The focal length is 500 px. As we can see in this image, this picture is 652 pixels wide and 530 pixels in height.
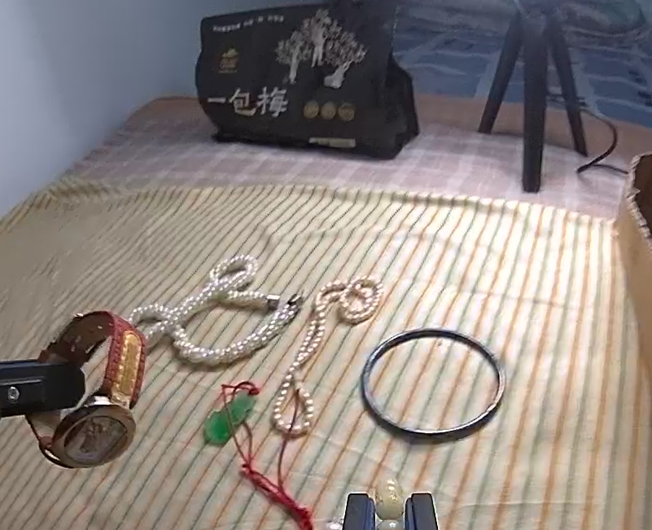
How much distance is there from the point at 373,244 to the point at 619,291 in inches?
6.47

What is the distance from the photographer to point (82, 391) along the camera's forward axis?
185 mm

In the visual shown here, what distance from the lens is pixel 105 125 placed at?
0.65 meters

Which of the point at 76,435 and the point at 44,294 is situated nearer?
the point at 76,435

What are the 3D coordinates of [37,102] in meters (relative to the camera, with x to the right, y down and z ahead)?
(-0.360, -0.221, 0.534)

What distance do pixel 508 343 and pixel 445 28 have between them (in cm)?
104.4

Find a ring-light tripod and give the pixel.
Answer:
(534,83)

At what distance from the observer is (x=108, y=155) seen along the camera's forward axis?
594mm

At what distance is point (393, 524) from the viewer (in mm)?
115

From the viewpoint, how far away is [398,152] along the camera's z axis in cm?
47.2

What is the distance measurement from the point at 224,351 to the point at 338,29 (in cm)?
31.9

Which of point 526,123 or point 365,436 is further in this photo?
point 526,123

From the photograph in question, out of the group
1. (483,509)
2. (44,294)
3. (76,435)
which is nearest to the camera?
(76,435)

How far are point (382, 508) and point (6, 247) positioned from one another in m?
0.48

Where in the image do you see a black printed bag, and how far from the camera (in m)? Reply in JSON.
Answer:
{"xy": [306, 75], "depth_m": 0.463}

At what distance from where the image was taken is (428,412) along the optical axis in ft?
0.73

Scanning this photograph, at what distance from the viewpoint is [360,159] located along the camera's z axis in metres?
0.46

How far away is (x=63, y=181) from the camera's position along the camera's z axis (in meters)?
0.52

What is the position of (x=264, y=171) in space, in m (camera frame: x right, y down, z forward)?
(-0.058, -0.089, 0.465)

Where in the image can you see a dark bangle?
(434, 396)
